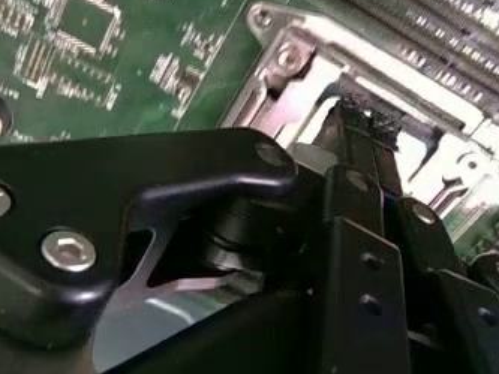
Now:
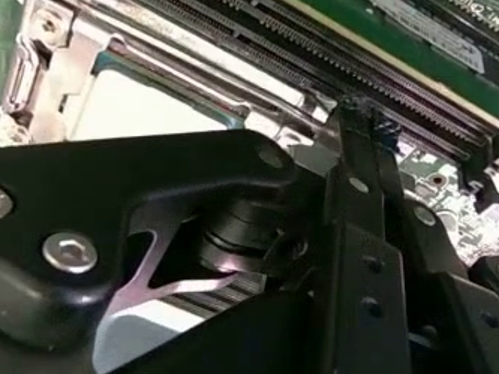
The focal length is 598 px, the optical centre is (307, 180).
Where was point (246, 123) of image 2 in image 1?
[439, 144]
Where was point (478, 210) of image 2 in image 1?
out of view
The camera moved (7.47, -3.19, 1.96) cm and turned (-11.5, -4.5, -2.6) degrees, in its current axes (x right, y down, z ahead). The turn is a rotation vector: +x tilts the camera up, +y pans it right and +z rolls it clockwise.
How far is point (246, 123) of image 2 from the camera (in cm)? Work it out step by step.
Same point in image 1: (439, 144)
Lens distortion: small
Corrected for the turn = (439, 144) rotated by (11.5, 4.5, 2.6) degrees = (499, 26)
Shift in x = 499 − 246 = 253 px
Pixels from centre = 499 − 307 = 192 px
Depth = (focal length × move right − pixels from centre × move ahead) / shift = (598 × 7.47 − 192 × 1.96) / 253 = (4467.06 − 376.32) / 253 = 4090.74 / 253 = 16.2 cm
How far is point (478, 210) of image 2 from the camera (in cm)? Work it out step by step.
Same point in image 1: out of view, so can't triangulate
Depth ≈ 15.7 cm
